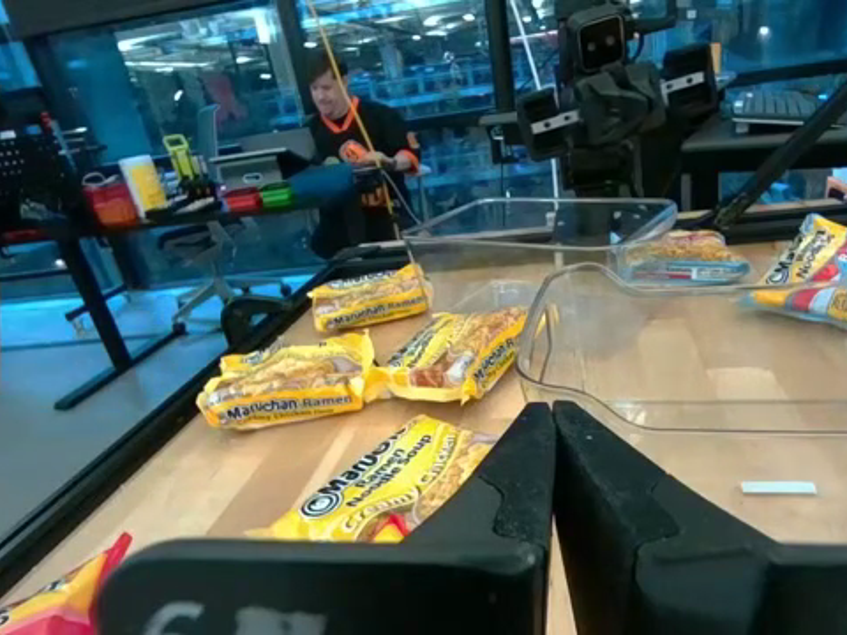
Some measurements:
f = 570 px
Prompt: What is the length of the yellow Maruchan noodle packet at (299, 385) at its widest or tallest, whichever is longer?
(A) 61.9cm (B) 6.5cm (C) 13.8cm (D) 29.2cm
Response: C

Prompt: which is nearer, the red Maruchan packet at (67, 591) or the yellow Maruchan noodle packet at (299, 385)
(A) the yellow Maruchan noodle packet (B) the red Maruchan packet
Response: B

